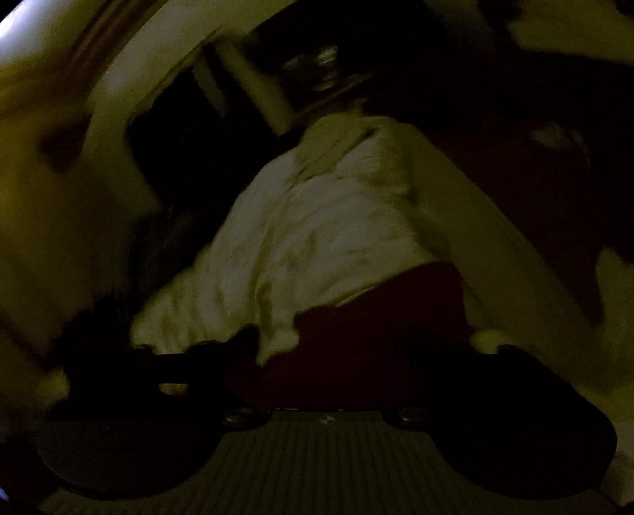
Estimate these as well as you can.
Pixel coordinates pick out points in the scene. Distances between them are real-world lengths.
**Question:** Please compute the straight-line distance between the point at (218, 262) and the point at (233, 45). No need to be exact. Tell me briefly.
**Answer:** Straight line: 6 ft.

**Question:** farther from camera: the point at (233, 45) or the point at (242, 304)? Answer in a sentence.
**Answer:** The farther one is the point at (233, 45).

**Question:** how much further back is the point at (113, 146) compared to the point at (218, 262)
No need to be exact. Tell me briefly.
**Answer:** About 5 ft further away.

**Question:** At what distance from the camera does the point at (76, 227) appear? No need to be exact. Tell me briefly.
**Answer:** Looks like 5 ft.

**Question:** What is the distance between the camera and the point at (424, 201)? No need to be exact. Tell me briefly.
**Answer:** Roughly 2 ft.

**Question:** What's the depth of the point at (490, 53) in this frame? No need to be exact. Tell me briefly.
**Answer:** Roughly 4 ft.

